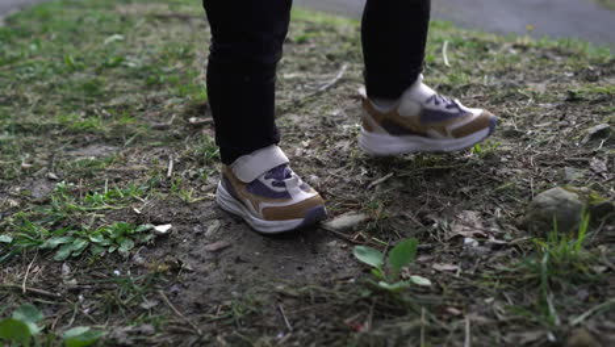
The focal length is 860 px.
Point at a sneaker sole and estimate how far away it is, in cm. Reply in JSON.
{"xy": [418, 142], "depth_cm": 104.6}
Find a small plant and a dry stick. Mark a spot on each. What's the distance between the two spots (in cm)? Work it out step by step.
Small plant: pixel (392, 264), depth ≈ 84.9 cm
Dry stick: pixel (179, 313), depth ≈ 85.9 cm
Difference across the image ≈ 21.7 cm
Depth difference = 85.9 - 84.9 = 1.0 cm
Total distance = sqrt(difference across the image^2 + depth difference^2) = sqrt(21.7^2 + 1.0^2) = 21.7 cm
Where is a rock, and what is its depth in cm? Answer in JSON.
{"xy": [555, 210], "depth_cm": 88.2}
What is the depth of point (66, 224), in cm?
102.9
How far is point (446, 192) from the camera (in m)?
1.008
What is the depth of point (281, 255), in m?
0.925
